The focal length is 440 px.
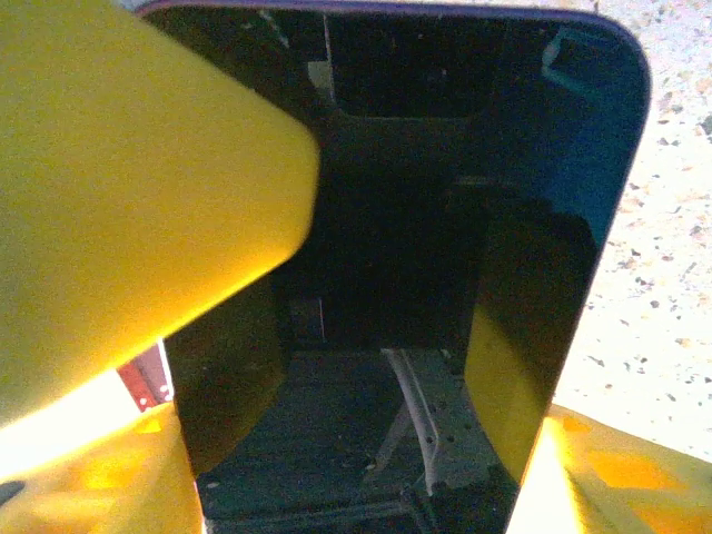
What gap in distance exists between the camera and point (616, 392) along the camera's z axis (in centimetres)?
13.0

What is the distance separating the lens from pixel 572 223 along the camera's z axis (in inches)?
2.77

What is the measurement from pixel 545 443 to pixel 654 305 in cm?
6.9

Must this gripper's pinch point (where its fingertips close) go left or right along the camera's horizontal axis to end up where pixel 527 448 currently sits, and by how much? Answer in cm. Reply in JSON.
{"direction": "right", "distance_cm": 3.3}

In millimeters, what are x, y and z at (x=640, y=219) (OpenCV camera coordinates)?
(76, -14, 115)

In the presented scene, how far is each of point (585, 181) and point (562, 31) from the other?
0.074 feet

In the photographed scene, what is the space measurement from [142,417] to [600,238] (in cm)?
8.9

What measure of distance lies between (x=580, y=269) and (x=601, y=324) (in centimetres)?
6.6

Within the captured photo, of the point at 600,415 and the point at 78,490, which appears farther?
the point at 600,415

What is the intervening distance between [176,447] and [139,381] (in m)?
0.13

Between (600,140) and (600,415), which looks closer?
(600,140)

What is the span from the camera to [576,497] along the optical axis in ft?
0.22

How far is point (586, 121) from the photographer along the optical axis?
0.06 metres

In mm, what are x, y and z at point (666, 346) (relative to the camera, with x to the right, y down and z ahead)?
(88, 21, 123)

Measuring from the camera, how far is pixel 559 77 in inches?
2.35

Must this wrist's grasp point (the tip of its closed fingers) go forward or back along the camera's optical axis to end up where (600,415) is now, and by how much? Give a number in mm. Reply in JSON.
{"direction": "forward", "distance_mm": 41}

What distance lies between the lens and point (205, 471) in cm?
8.8

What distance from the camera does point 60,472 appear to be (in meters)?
0.07

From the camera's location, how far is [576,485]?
0.07 metres

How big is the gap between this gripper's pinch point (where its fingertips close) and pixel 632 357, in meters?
0.09

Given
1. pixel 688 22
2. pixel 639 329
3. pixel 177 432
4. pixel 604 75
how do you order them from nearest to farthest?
1. pixel 604 75
2. pixel 177 432
3. pixel 688 22
4. pixel 639 329

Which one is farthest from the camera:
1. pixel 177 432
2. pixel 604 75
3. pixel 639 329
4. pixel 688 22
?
pixel 639 329

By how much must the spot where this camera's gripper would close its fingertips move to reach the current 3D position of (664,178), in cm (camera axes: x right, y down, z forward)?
(7.8, -5.9, 1.8)

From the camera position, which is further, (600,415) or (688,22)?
(600,415)

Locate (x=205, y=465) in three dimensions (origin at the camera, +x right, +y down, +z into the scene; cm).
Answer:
(-3.1, 3.9, 8.8)

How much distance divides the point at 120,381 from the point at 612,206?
19.9 cm

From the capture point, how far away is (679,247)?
0.376 ft
